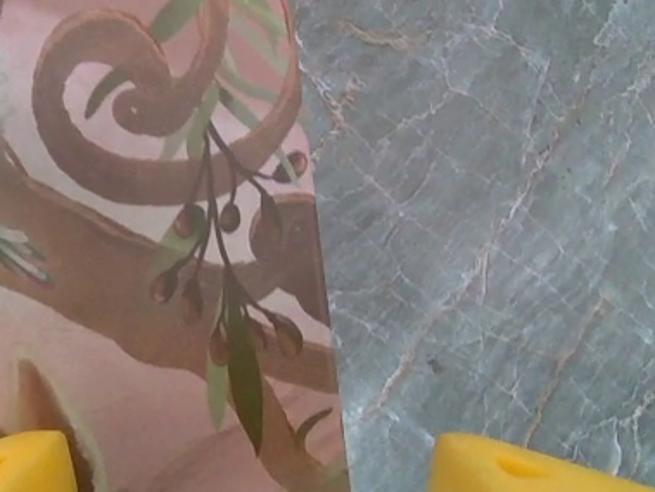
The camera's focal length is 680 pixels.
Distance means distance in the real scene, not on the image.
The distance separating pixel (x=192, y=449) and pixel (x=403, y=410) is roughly twelve centimetres.
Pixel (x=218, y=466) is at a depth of ten centimetres.
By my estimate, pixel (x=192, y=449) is ten centimetres from the camera.
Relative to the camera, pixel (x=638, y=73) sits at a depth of twenty-five centimetres.
